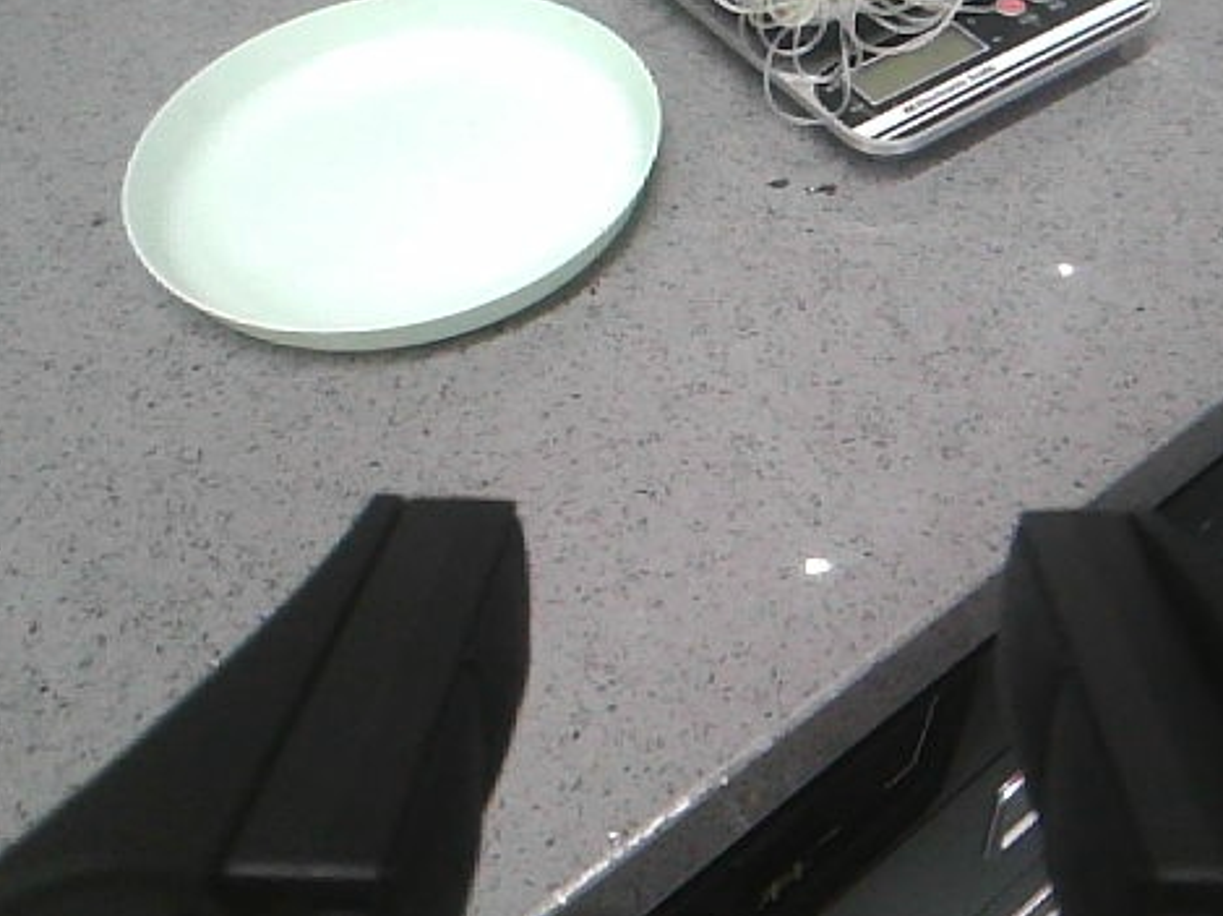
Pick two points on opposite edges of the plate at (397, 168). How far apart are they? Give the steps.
True span ~ 18.0 cm
Edge pixels: (128, 237), (659, 104)
Span in the image = sqrt((659 - 128)**2 + (237 - 104)**2) = 547 px
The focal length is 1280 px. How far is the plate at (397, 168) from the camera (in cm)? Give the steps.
Depth = focal length * true span / span in the image = 1280 * 18.0 / 547 = 42.1 cm
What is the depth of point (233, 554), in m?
0.358
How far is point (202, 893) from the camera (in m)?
0.069
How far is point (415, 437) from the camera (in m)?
0.384
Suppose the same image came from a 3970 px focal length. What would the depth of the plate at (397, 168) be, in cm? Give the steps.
Depth = focal length * true span / span in the image = 3970 * 18.0 / 547 = 130.6 cm
